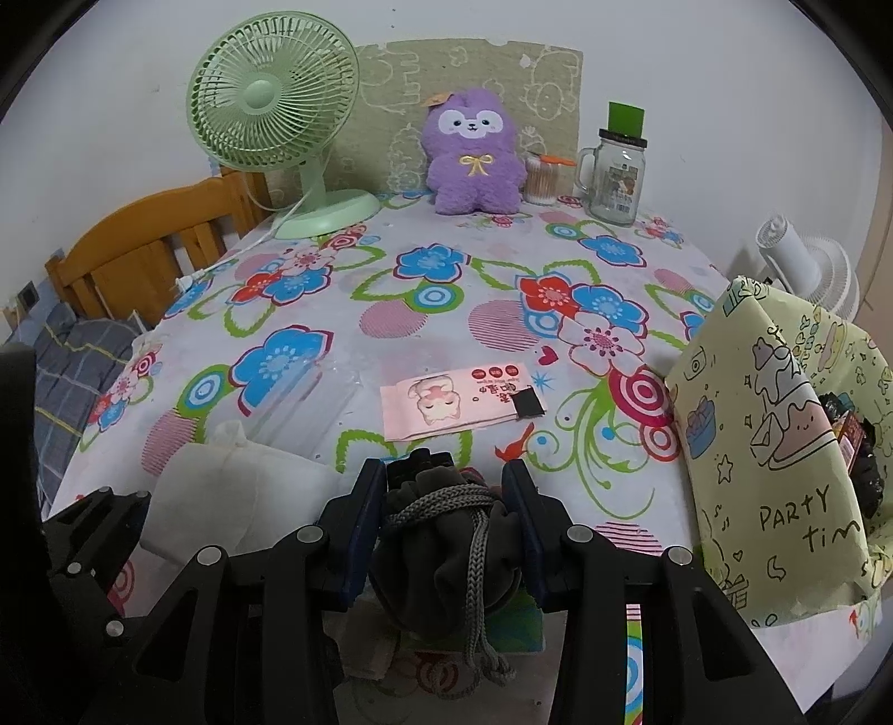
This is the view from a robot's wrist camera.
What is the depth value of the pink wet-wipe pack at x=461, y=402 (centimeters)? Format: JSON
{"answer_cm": 19.2}

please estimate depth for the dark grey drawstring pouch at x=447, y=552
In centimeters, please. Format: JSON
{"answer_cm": 9.2}

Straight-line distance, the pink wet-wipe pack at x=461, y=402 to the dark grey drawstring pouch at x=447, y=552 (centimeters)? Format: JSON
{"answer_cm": 10.7}

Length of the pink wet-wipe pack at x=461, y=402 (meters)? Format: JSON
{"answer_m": 0.090}

